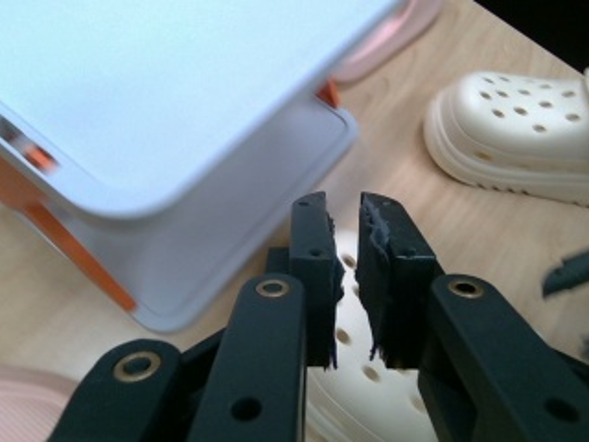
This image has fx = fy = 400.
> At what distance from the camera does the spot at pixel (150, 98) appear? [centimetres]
13.1 centimetres
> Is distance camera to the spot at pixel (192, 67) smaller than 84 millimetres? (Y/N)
N
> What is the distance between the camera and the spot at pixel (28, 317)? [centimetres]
24.9 centimetres
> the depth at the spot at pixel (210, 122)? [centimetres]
13.2 centimetres
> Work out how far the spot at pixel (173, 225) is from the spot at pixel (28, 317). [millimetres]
104 millimetres
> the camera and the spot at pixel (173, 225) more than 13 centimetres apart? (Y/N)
Y
